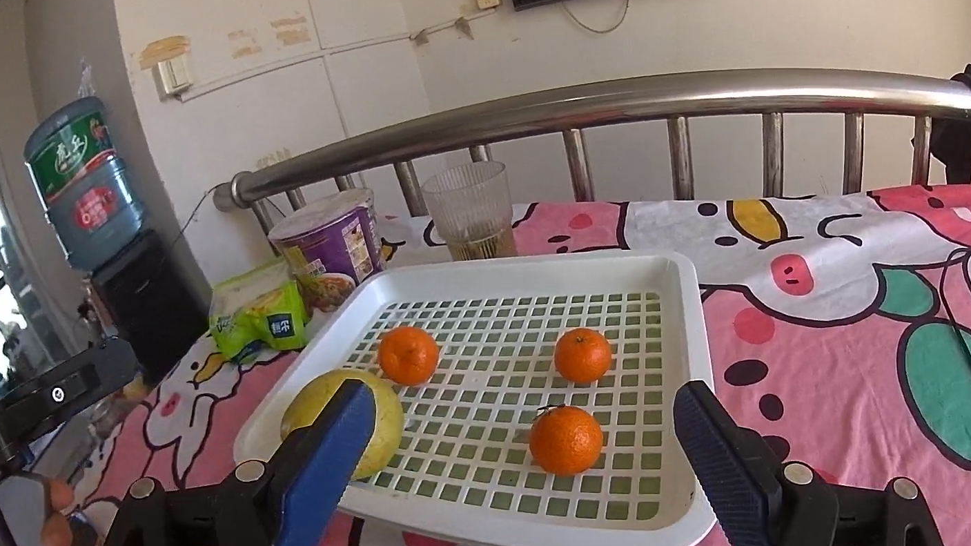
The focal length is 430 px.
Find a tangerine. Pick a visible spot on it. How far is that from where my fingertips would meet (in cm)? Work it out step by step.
Where the fingertips would meet: pixel (523, 386), depth ≈ 12.9 cm
Tangerine: pixel (406, 351), depth ≈ 28.6 cm
Forward = object depth - fingertip depth = 28.6 - 12.9 = 15.7 cm
Right of the fingertips ≈ -8.0 cm
Down from the fingertips ≈ 2.1 cm
Distance = sqrt(forward^2 + right^2 + down^2) = sqrt(15.7^2 + (-8.0)^2 + 2.1^2) = 17.7 cm
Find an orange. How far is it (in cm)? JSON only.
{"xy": [566, 439], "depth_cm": 19.9}
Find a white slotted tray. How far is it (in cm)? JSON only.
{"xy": [463, 476], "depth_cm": 22.6}
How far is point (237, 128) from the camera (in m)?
0.86
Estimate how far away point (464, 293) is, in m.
0.40
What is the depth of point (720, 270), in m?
0.36
